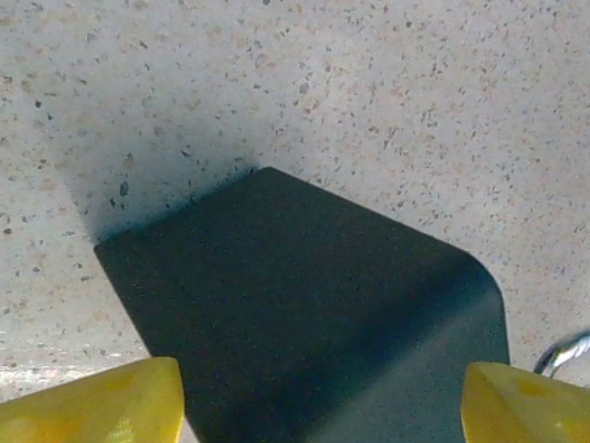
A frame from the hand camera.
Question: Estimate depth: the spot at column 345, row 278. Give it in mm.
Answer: 130 mm

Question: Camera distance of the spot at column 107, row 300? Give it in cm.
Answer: 20.5 cm

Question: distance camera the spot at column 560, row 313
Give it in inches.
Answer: 15.0 in

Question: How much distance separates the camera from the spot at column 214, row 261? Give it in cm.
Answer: 15.5 cm

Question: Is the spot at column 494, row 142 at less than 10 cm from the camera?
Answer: no

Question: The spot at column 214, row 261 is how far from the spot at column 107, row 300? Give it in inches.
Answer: 2.9 in

